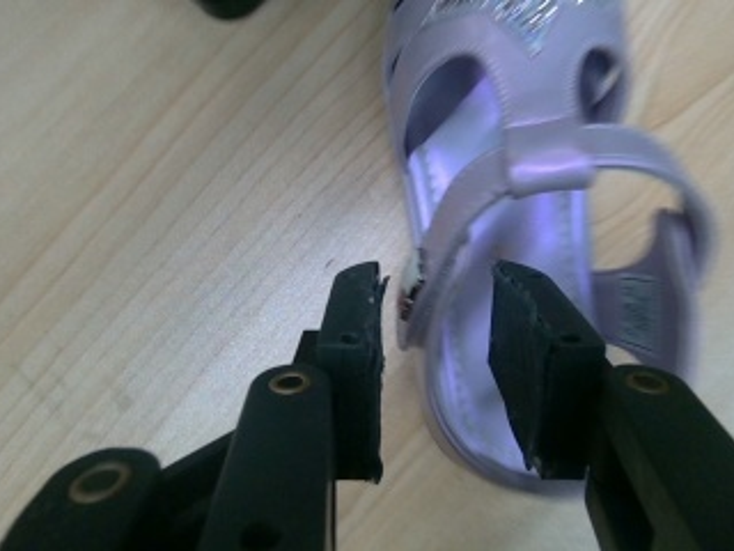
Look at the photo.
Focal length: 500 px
How far does point (696, 79) lie from the point of view of this shot, in cm?
Answer:
16.2
Guess how far point (63, 304) is from the lens. I need it in cm.
Answer:
18.2
Point (58, 357): how much farther than point (551, 141), in cm?
Answer:
8.5
In this image, is point (567, 428) over 20 cm away from the camera? Yes or no?
Answer:
No.
What is the depth value of point (319, 35), in cm?
Answer:
17.8
Find the distance between point (395, 258) and the camera. I need it in cm.
Answer:
16.8
Next, the distance between point (58, 357) and point (319, 35). I need it in cm.
Answer:
14.8
